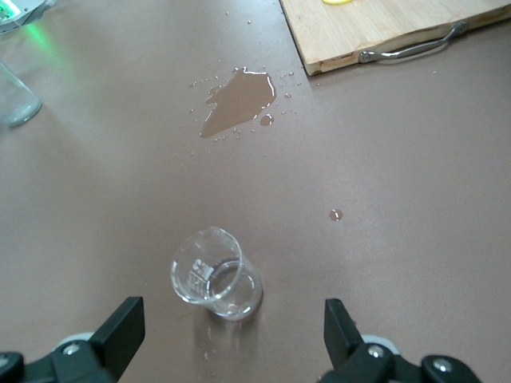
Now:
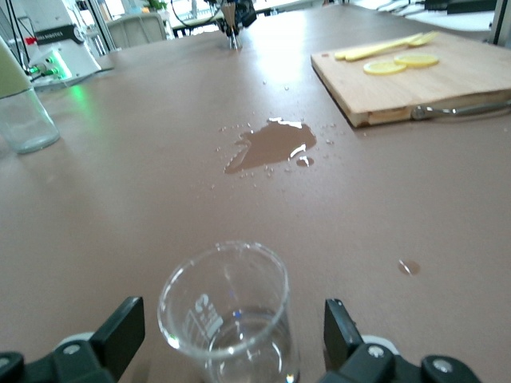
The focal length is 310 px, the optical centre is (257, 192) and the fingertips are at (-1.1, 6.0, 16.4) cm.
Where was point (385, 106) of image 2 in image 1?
[335, 53]
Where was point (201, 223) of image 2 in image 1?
[189, 190]
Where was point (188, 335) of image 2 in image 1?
[192, 285]
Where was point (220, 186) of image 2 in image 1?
[199, 152]
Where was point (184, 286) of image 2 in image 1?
[183, 259]
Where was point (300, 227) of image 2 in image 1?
[263, 187]
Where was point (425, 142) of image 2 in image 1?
[366, 90]
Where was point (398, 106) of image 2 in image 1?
[347, 52]
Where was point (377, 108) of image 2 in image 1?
[327, 57]
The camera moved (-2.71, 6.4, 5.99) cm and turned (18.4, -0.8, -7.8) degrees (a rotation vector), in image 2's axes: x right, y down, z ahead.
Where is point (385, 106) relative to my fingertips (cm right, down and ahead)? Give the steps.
In image 1: (335, 53)
Lens distortion: small
Corrected for the turn = (335, 53) rotated by (-18.4, 0.8, 7.8) degrees = (344, 171)
Parallax in y = 171 - 106 = 65 px
Pixels from centre = 171 - 192 = -21 px
Depth = (focal length × move down - pixels from centre × move ahead) / parallax = (310 × 6.4 - (-21) × 5.99) / 65 = (1984 - (-125.79)) / 65 = 2109.79 / 65 = 32.5 cm
Right of the camera = (x - centre x) × depth / focal length = (385 - 257) × 32.5 / 310 = 13.4 cm
Down from the camera = (y - centre y) × depth / focal length = (106 - 192) × 32.5 / 310 = -9.0 cm
From the fingertips = (right, down, depth) - fingertips = (13.4, -9.0, 32.5) - (-1.1, 6.0, 16.4) = (14.5, -15.0, 16.1) cm
Between the fingers? no
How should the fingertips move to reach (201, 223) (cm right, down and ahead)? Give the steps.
In image 1: (189, 190)
Lens distortion: small
Corrected for the turn = (189, 190) rotated by (-18.4, 0.8, 7.8) degrees = (184, 283)
Parallax in y = 283 - 223 = 60 px
Pixels from centre = 283 - 192 = 91 px
Depth = (focal length × move down - pixels from centre × move ahead) / parallax = (310 × 6.4 - 91 × 5.99) / 60 = (1984 - 545.09) / 60 = 1438.91 / 60 = 24.0 cm
Right of the camera = (x - centre x) × depth / focal length = (201 - 257) × 24.0 / 310 = -4.3 cm
Down from the camera = (y - centre y) × depth / focal length = (223 - 192) × 24.0 / 310 = 2.4 cm
From the fingertips = (right, down, depth) - fingertips = (-4.3, 2.4, 24.0) - (-1.1, 6.0, 16.4) = (-3.2, -3.6, 7.6) cm
Between the fingers? no
